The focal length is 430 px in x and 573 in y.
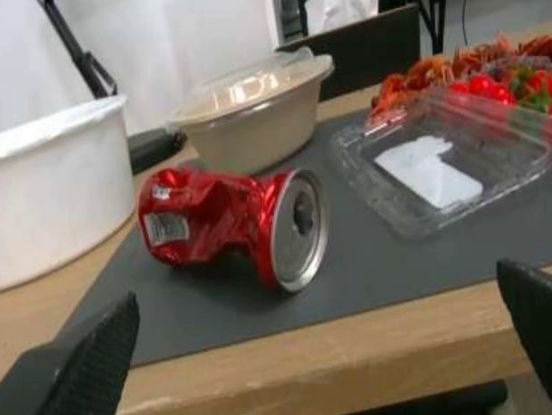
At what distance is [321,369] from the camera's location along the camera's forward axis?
184 millimetres

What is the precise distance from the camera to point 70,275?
37.0 centimetres

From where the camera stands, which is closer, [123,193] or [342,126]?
[123,193]

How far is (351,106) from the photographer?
616 mm

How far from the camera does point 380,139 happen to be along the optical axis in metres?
0.417

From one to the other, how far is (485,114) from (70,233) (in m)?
0.356

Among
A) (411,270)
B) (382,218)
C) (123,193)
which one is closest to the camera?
(411,270)

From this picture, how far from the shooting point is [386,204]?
0.295 meters

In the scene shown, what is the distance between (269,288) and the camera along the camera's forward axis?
0.818 ft

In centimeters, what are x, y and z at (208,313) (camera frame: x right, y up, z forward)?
(-3.9, -4.6, 24.7)

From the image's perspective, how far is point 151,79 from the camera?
808mm

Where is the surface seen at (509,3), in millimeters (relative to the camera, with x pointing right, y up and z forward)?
(1396, 911, 2648)

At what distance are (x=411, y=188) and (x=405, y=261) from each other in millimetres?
87

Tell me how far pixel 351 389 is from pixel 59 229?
0.981 feet

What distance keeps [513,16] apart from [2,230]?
2972 millimetres

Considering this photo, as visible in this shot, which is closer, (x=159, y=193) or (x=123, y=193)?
(x=159, y=193)

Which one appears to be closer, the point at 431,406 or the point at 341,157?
the point at 341,157

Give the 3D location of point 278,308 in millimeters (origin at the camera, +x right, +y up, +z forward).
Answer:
(1, -40, 229)

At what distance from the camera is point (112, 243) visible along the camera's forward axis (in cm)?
41.2

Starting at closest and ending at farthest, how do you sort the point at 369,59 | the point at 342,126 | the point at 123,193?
1. the point at 123,193
2. the point at 342,126
3. the point at 369,59

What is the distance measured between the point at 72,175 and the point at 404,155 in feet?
0.928

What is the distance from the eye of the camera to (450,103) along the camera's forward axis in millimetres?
382

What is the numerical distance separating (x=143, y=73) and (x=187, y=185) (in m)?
0.560
